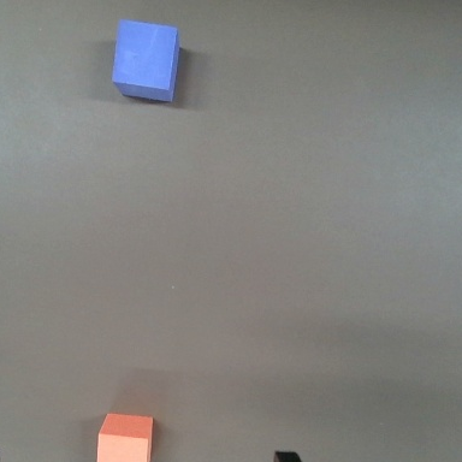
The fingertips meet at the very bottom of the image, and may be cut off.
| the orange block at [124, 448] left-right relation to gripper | Left. |
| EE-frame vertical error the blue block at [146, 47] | 26.7 cm up. |
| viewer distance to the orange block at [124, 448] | 55.9 cm. |
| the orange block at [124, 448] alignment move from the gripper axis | 4.2 cm left, then 17.5 cm down. |
